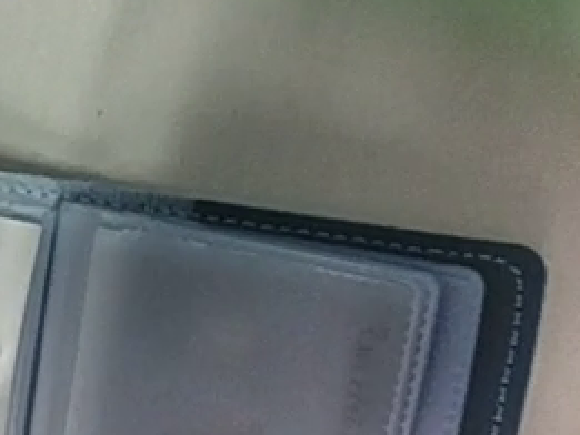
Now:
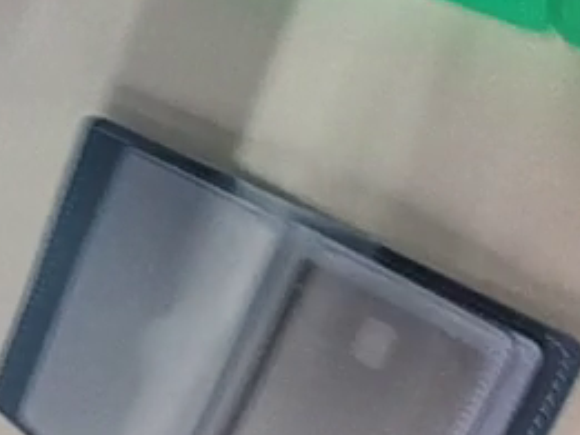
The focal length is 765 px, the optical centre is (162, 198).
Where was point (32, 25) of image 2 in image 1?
out of view
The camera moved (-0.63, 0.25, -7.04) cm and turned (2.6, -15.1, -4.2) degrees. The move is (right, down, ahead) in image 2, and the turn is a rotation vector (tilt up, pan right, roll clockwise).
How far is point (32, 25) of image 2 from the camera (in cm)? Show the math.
Same point in image 1: out of view, so can't triangulate
Depth: about 26.8 cm
